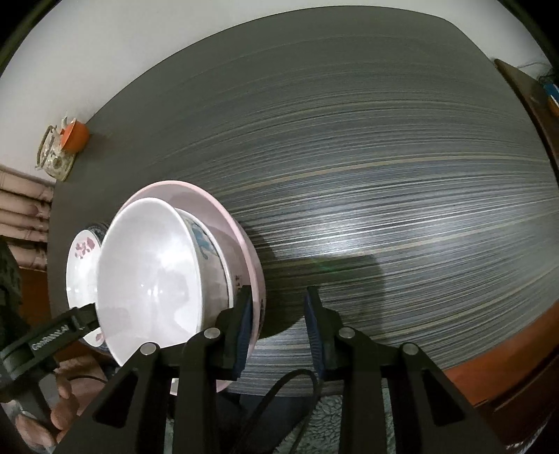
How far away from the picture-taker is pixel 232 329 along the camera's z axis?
0.262 feet

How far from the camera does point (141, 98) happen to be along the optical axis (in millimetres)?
286

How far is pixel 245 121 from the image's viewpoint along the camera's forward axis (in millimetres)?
220

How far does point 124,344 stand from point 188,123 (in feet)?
0.869

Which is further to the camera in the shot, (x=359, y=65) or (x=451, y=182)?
(x=359, y=65)

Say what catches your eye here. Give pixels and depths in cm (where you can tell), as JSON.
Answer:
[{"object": "orange cup", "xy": [75, 134]}, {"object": "table", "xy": [384, 174], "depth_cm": 18.1}, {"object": "white bowl", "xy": [150, 279], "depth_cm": 14.9}, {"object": "pink bowl", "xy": [244, 244]}, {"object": "patterned teapot", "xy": [54, 153]}]

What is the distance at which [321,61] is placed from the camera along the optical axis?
0.208m

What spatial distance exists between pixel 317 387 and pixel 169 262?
0.180 m

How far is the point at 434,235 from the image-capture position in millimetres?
165

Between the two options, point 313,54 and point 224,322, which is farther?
point 313,54

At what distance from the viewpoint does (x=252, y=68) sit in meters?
0.230

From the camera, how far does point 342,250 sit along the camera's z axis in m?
0.183

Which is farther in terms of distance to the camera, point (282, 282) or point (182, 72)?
point (182, 72)

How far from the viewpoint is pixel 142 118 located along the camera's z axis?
0.273 m

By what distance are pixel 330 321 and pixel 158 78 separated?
0.475m

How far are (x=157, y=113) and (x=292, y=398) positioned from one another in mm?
432

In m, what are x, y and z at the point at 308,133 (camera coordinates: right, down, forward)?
(0.027, -0.105, 0.202)

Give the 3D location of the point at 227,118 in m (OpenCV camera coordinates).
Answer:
(-0.064, -0.142, 0.226)
